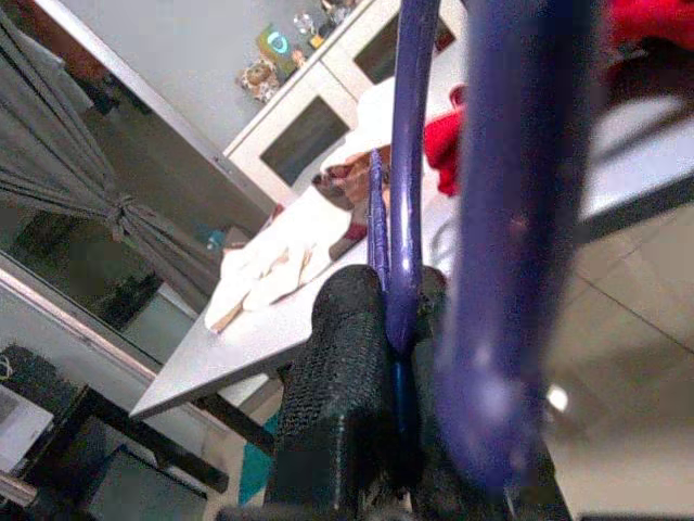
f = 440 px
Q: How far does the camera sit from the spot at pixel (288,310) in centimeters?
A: Depth: 45.9 centimeters.
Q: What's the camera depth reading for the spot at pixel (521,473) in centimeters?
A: It's roughly 6.1 centimeters from the lens.
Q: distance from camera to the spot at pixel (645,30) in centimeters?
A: The depth is 24.5 centimeters.
